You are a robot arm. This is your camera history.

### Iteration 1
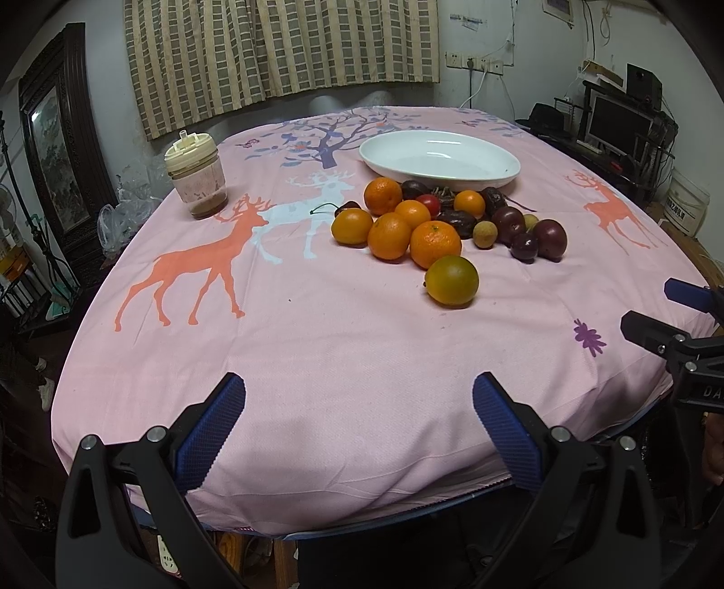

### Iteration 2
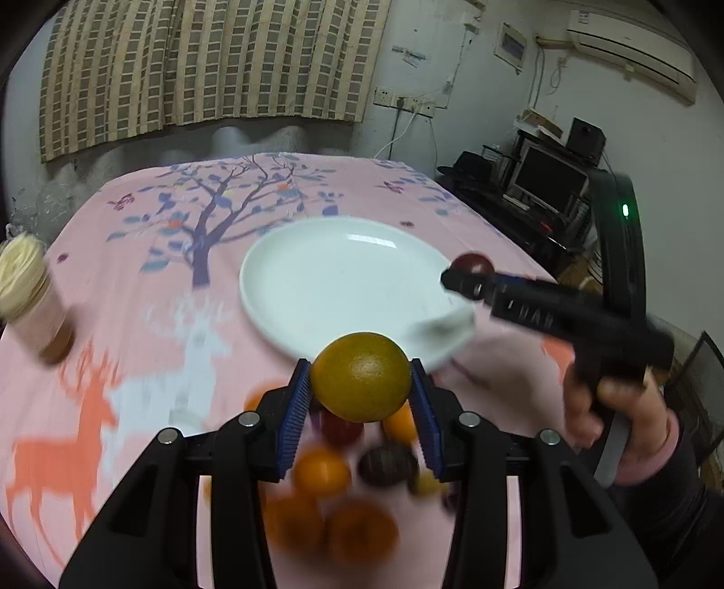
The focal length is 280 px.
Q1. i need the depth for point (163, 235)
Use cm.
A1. about 33.6 centimetres

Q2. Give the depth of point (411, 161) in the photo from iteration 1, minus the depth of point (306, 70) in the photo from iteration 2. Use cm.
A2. -37.1 centimetres

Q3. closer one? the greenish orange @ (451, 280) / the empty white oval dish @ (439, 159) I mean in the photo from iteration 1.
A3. the greenish orange

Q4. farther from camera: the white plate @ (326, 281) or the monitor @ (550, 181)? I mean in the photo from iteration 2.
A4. the monitor

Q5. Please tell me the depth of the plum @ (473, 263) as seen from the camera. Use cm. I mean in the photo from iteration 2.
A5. about 20.1 centimetres

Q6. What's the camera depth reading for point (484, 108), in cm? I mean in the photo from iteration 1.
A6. about 111.7 centimetres

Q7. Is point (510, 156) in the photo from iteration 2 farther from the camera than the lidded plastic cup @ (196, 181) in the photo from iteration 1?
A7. yep

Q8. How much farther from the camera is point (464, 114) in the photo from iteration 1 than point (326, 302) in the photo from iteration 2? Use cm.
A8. 42.3 centimetres

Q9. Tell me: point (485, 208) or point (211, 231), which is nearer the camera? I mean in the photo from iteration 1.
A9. point (485, 208)

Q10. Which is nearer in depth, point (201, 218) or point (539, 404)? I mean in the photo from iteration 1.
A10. point (539, 404)

